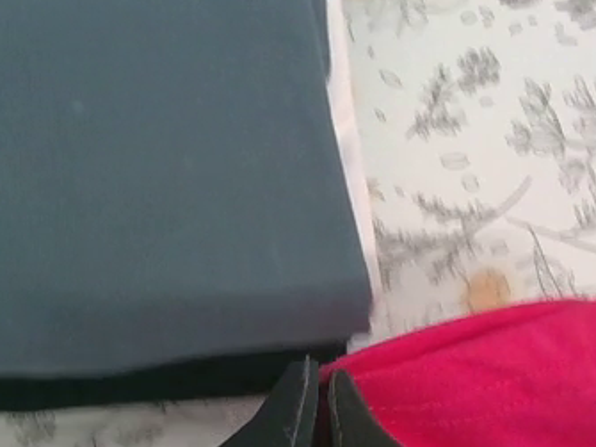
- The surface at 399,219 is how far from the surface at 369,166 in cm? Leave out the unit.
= 2.6
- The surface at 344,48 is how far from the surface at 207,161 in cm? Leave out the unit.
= 7.7
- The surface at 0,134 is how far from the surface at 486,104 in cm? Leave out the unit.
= 19.7
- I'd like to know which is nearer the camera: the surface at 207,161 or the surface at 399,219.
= surface at 207,161
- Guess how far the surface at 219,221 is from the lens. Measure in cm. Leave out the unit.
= 20.8
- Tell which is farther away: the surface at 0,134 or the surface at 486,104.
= surface at 486,104
